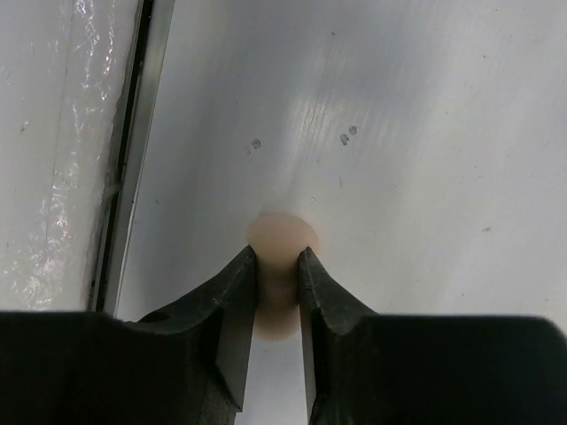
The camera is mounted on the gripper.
**Question:** Compute the depth of pixel (539, 53) in camera coordinates.
**Answer:** 14.9 cm.

**Question:** Which object has the greater depth, pixel (432, 48) or pixel (532, 240)?
**Answer:** Pixel (532, 240).

**Question:** What's farther from the viewpoint: pixel (209, 337) or pixel (363, 124)?
**Answer:** Pixel (363, 124).

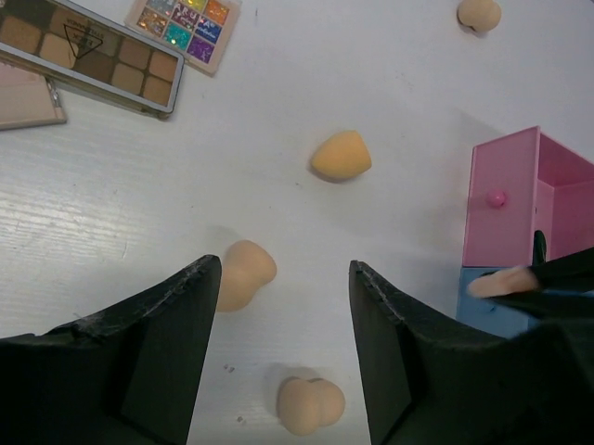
**Question:** Compute the depth of pixel (141, 45) in camera coordinates.
**Answer:** 26.0 cm.

**Question:** Which object has the greater depth, pixel (250, 358) or pixel (589, 191)?
**Answer:** Pixel (589, 191).

**Question:** What's farther from the viewpoint: pixel (119, 282) or pixel (498, 19)?
**Answer:** Pixel (498, 19).

